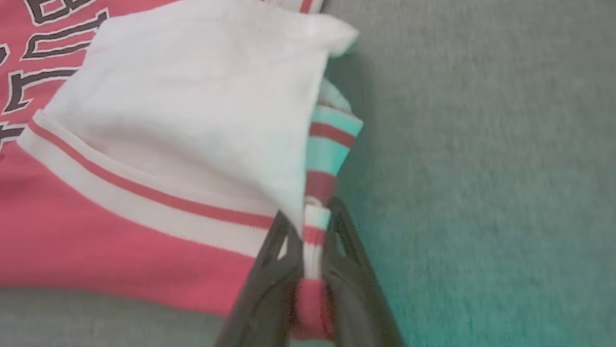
Camera-to-surface at column 360, row 197 range in cm? Roughly is fine.

13 cm

From where the camera stands, is the surface at column 266, row 194 or the surface at column 369, row 115 closer?

the surface at column 266, row 194

Need the farther of the surface at column 191, row 123 and the surface at column 107, row 68 from the camera.

the surface at column 107, row 68

How far into the scene is the surface at column 297, row 166, counting from the camera in cm? Roughly is fine.

10 cm

